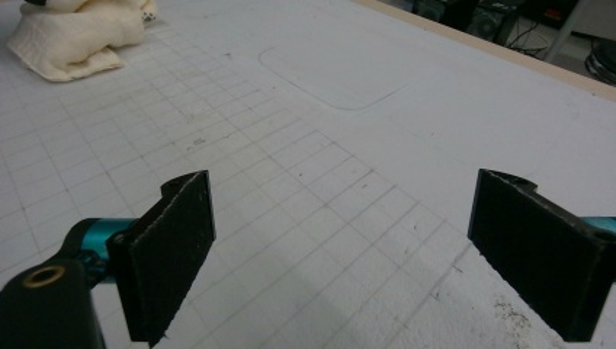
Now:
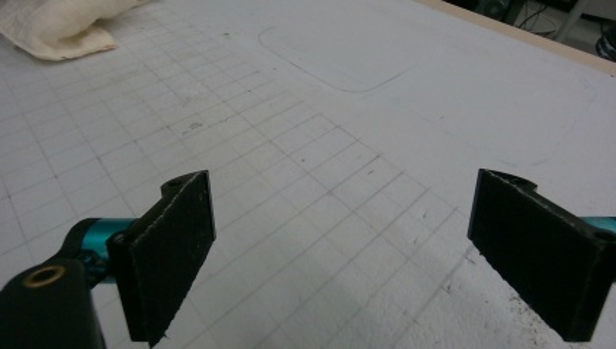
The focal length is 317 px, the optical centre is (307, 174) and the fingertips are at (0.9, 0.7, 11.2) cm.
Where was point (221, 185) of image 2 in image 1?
[224, 198]
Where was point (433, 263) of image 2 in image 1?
[423, 272]
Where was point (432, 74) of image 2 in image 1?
[423, 93]
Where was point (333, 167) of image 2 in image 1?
[329, 182]
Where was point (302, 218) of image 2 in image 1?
[300, 230]
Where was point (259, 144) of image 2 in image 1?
[259, 159]
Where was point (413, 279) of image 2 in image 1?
[404, 287]
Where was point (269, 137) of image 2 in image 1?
[269, 152]
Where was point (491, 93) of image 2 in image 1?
[480, 111]
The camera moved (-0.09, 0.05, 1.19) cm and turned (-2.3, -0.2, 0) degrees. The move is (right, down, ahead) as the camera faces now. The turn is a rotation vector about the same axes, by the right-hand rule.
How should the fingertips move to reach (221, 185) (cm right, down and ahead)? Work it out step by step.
In image 1: (224, 198)
Lens distortion: small
Without the rotation = (224, 198) rotated by (2.3, 0.2, 0) degrees = (225, 185)
Shift in x = 225 − 221 = 4 px, too small to triangulate
Depth ≈ 19.0 cm
Right of the camera = (x − centre x) × depth / focal length = (221 − 307) × 19.0 / 317 = -5.2 cm
Down from the camera = (y − centre y) × depth / focal length = (185 − 174) × 19.0 / 317 = 0.7 cm
From the fingertips = (right, down, depth) − fingertips = (-5.2, 0.7, 19.0) − (0.9, 0.7, 11.2) = (-6.1, 0.0, 7.8) cm
Between the fingers? no
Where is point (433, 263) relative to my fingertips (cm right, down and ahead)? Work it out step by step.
In image 1: (423, 272)
Lens distortion: small
Without the rotation = (423, 272) rotated by (2.3, 0.2, 0) degrees = (423, 258)
Shift in x = 423 − 433 = -10 px
Pixels from centre = 423 − 307 = 116 px
Depth = (focal length × move right − pixels from centre × move ahead) / shift = (317 × (-0.09) − 116 × 1.19) / (-10) = (-28.53 − 138.04) / (-10) = -166.57 / (-10) = 16.7 cm
Right of the camera = (x − centre x) × depth / focal length = (433 − 307) × 16.7 / 317 = 6.6 cm
Down from the camera = (y − centre y) × depth / focal length = (263 − 174) × 16.7 / 317 = 4.7 cm
From the fingertips = (right, down, depth) − fingertips = (6.6, 4.7, 16.7) − (0.9, 0.7, 11.2) = (5.7, 4.0, 5.5) cm
Between the fingers? no
